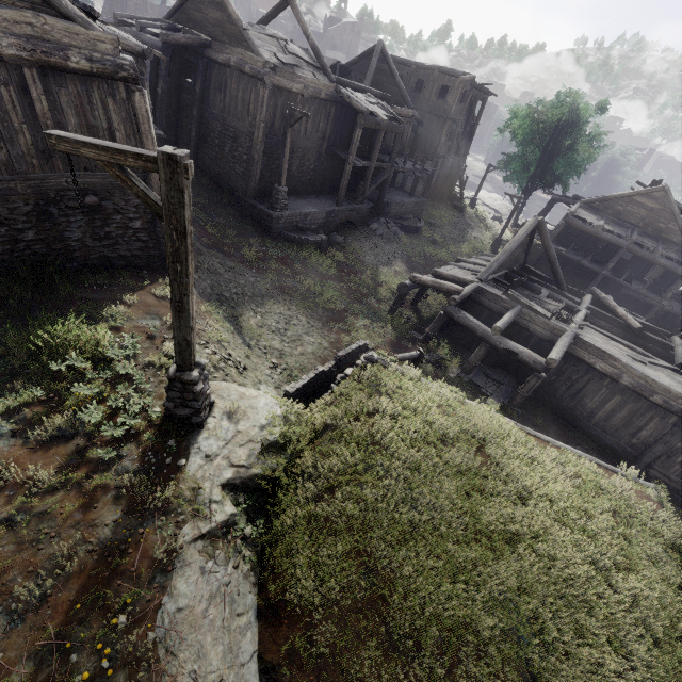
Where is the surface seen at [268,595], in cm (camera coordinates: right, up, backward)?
(-111, -385, -516)

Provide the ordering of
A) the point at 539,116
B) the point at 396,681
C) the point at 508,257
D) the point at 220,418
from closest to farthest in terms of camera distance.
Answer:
the point at 396,681, the point at 220,418, the point at 508,257, the point at 539,116

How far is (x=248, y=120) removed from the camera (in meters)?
17.0

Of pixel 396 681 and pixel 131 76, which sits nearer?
pixel 396 681

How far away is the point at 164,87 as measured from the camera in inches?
669

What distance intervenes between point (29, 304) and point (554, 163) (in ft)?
148

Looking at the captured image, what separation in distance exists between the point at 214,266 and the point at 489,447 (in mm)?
12120

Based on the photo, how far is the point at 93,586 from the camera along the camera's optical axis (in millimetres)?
4469

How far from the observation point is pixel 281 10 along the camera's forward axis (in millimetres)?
19219

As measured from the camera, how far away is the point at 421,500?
19.6 feet

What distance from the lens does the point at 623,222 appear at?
26.6 m

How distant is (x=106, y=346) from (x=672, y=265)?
33534 millimetres

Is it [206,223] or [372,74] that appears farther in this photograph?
[372,74]

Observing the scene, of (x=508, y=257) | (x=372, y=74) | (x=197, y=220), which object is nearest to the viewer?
(x=197, y=220)

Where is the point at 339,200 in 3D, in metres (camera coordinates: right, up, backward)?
(-0.10, 8.71, -21.19)

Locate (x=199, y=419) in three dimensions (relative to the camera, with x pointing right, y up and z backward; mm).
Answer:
(-2748, -1524, -6637)

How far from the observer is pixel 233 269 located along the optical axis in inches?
594

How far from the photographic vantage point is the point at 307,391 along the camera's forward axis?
36.3 feet

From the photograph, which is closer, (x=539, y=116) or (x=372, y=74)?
(x=372, y=74)

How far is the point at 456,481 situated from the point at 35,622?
6.34m

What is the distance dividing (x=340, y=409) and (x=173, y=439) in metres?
3.42

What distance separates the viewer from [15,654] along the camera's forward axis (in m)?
3.86

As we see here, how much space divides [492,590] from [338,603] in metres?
2.42
